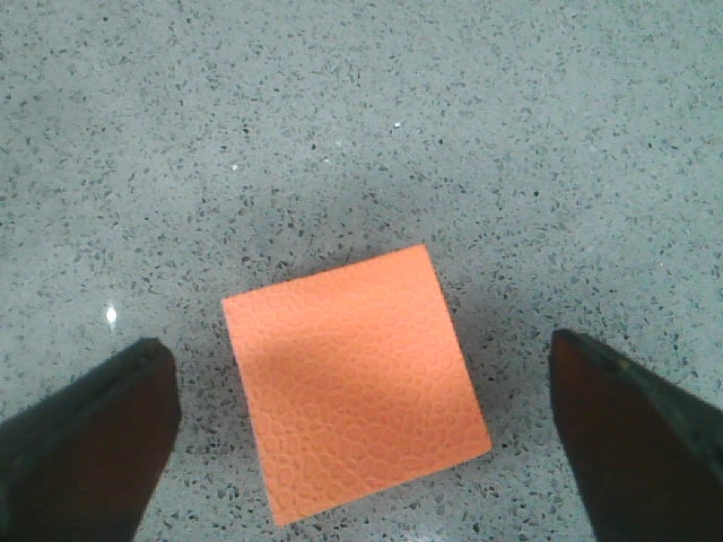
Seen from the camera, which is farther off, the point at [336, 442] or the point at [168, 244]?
The point at [168, 244]
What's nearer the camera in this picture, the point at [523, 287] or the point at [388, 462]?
The point at [388, 462]
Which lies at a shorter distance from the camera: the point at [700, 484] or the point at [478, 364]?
The point at [700, 484]
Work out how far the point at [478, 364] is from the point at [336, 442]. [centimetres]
8.7 centimetres
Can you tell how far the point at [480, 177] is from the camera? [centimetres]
23.5 centimetres
